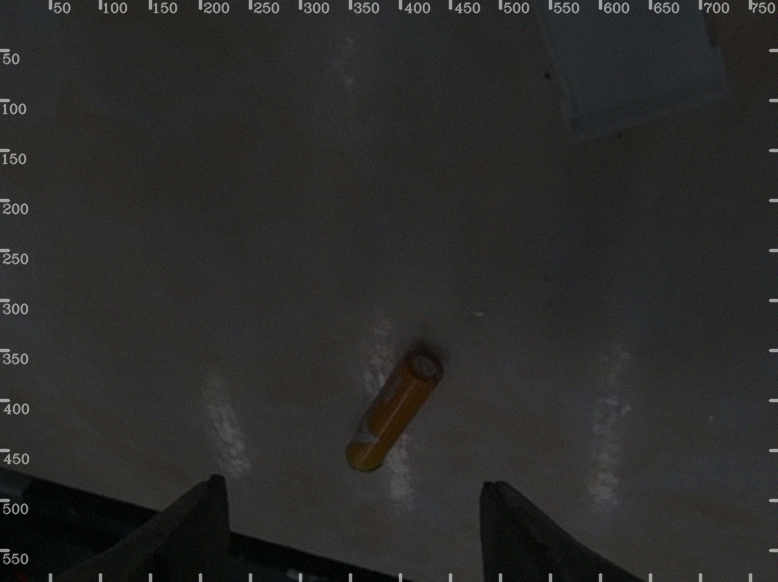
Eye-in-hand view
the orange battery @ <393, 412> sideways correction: 0.4 in right
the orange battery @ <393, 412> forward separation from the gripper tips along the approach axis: 1.5 in
